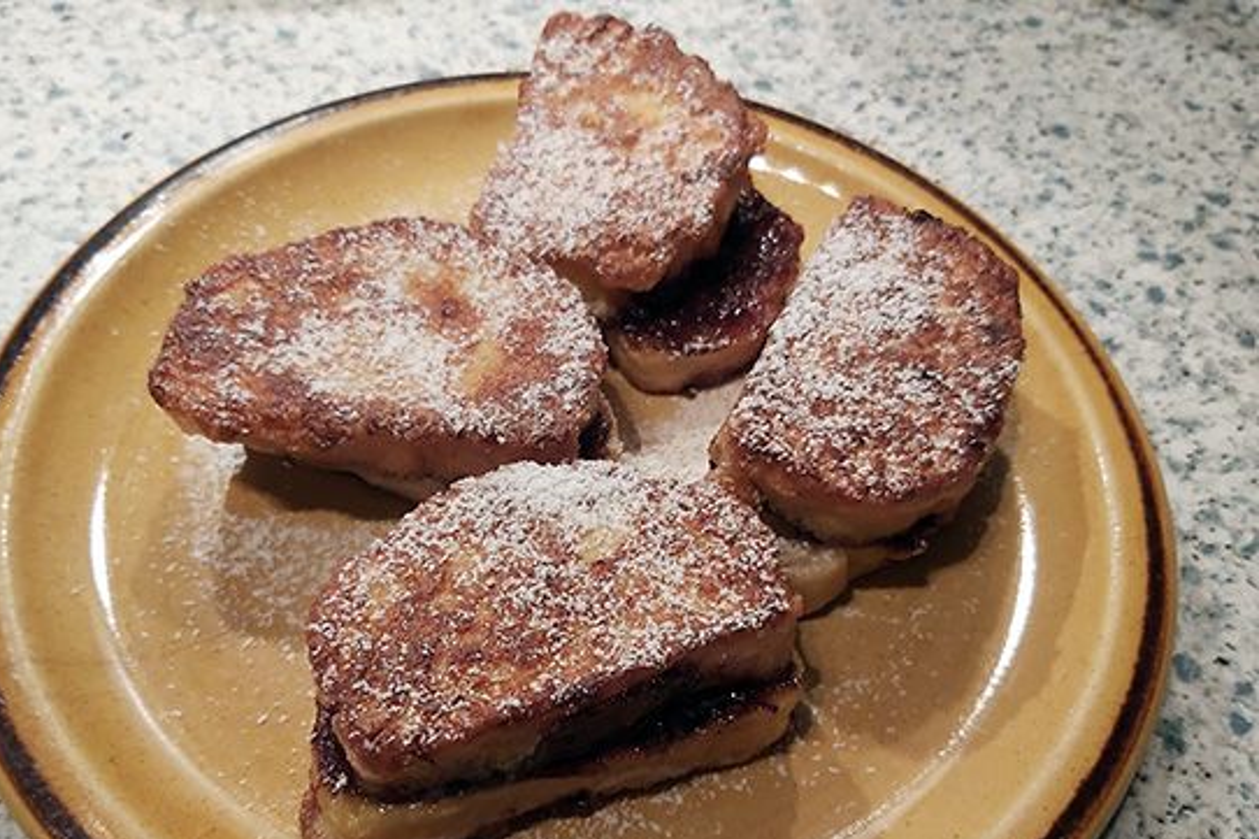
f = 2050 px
In the real world, how wide is the french toast slice at (x=540, y=621) (meters)? Digits only.
0.054
Sanity check: how long is the french toast slice at (x=540, y=621) really (meters)? Digits only.
0.086
The french toast slice at (x=540, y=621) to the fried bread slice at (x=540, y=791), how far (meters)? Digits only.
0.032
How long is the fried bread slice at (x=540, y=791) from one end to the other (meters)? Digits only.
0.091
